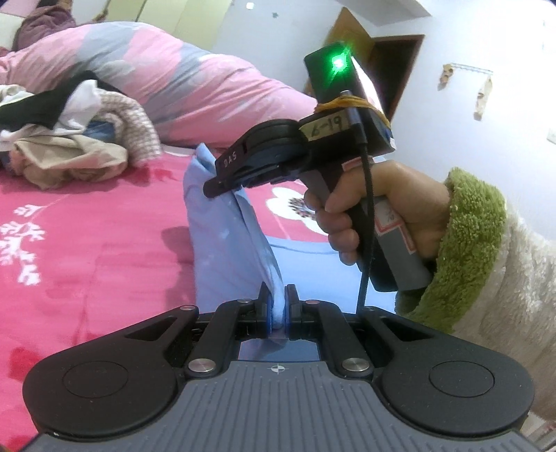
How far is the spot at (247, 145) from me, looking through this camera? 0.168 meters.
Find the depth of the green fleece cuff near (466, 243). 0.143 meters.
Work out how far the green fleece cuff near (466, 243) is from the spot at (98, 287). 0.313 meters.
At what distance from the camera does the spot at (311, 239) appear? 0.518 meters.
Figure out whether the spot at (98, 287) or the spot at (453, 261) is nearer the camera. The spot at (453, 261).
